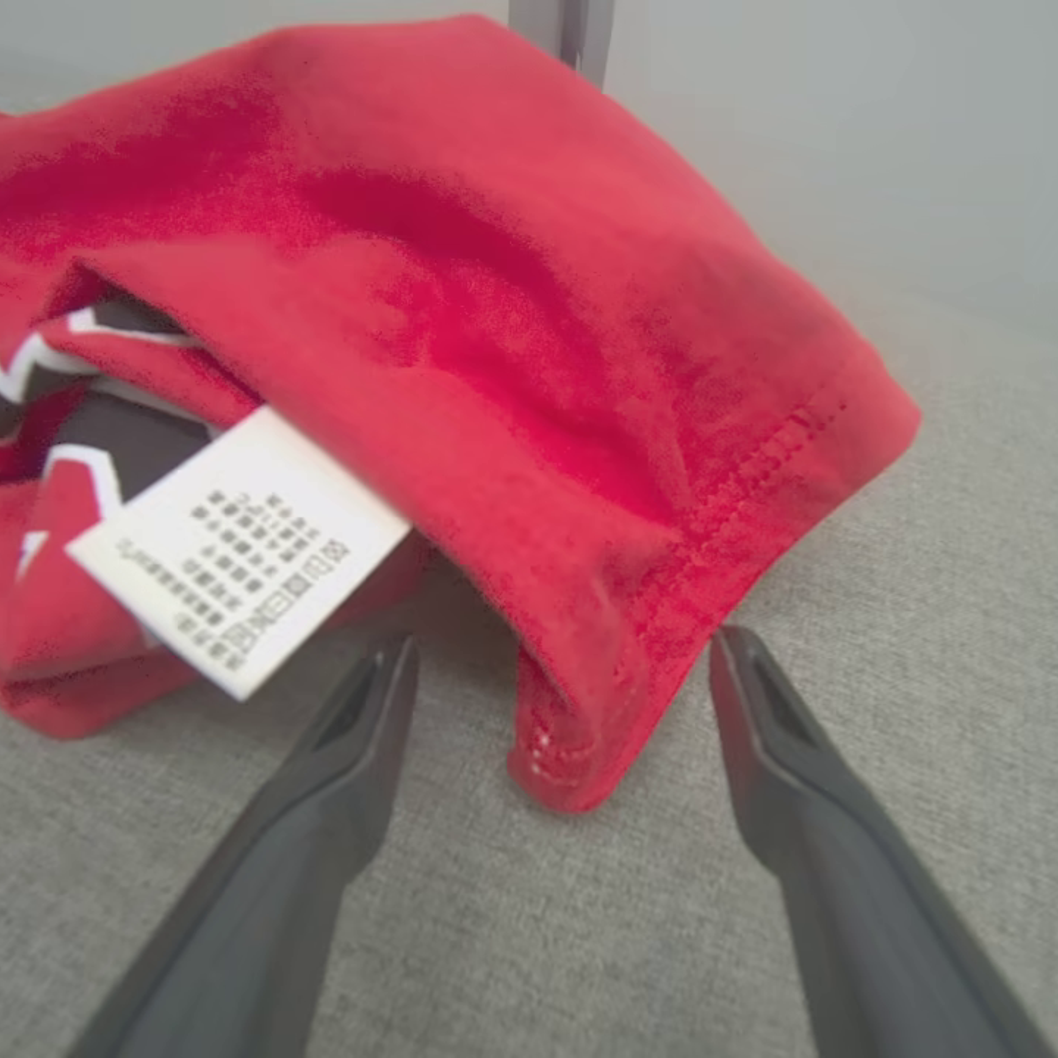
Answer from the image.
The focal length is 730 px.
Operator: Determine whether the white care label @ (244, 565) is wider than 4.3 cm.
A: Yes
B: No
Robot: B: No
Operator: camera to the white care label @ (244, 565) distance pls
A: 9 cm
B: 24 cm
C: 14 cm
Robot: A: 9 cm
